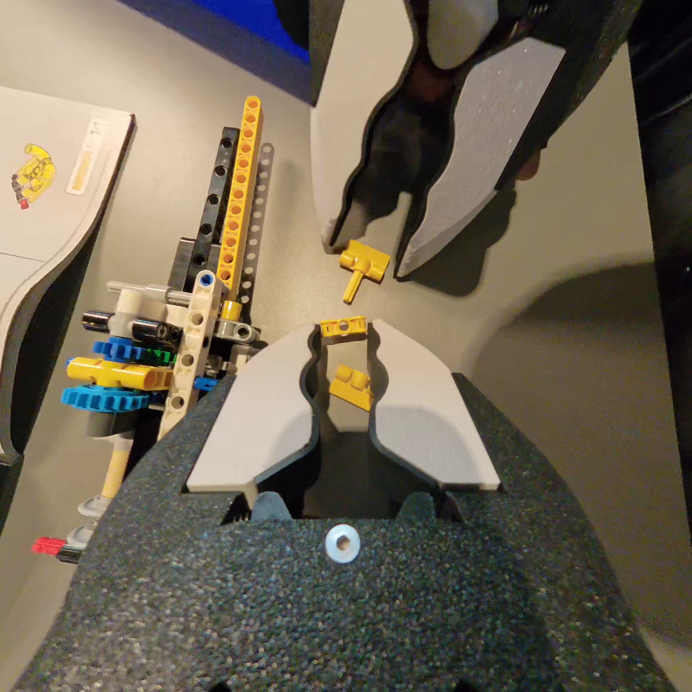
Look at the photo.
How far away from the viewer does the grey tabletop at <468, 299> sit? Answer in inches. 6.2 inches
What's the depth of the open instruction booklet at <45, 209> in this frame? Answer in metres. 0.152 metres
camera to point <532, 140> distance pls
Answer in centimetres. 10.4 centimetres
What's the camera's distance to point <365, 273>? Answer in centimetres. 15.3 centimetres
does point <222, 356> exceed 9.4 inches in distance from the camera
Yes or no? no
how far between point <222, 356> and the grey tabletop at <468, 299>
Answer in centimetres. 13.1 centimetres
